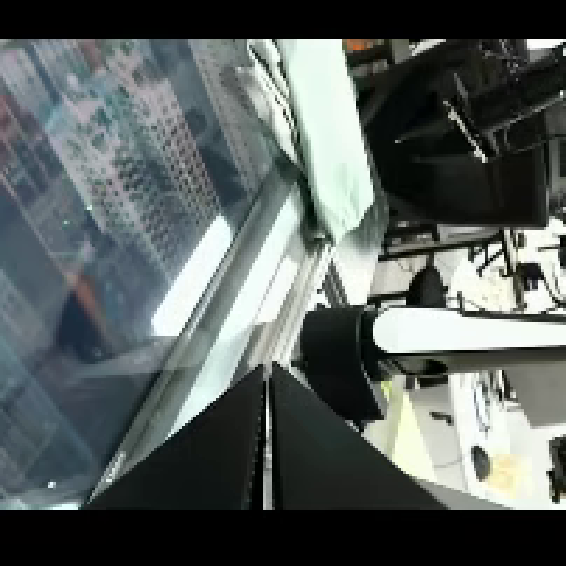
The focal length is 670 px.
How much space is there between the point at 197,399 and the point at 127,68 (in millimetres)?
294

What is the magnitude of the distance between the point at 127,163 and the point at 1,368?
0.216 meters

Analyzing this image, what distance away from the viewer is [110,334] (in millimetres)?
515

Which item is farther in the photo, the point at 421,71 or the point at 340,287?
the point at 421,71

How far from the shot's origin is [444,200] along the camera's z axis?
1662 millimetres

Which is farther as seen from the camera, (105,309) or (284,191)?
(284,191)

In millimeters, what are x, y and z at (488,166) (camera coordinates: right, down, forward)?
(475, -269, 1568)

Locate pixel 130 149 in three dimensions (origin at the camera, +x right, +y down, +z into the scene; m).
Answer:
(-0.129, -0.113, 0.566)

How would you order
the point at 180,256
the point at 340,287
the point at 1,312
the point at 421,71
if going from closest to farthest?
the point at 1,312 → the point at 180,256 → the point at 340,287 → the point at 421,71

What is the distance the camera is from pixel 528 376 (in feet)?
6.272

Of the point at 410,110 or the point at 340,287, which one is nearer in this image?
the point at 340,287

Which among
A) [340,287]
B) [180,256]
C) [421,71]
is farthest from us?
[421,71]

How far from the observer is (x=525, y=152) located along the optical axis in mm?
1514

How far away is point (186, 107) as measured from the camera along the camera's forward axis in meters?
0.657

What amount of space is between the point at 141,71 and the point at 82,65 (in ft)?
0.267

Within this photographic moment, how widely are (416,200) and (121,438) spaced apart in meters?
1.305

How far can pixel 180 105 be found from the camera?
0.648 metres

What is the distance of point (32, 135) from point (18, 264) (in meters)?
0.093

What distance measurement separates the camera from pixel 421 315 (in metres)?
0.755

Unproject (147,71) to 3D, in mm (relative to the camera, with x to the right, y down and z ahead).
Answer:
(-122, -190, 601)

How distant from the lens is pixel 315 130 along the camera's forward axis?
87.9cm

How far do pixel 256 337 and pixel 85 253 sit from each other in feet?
0.885

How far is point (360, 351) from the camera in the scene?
0.748 meters
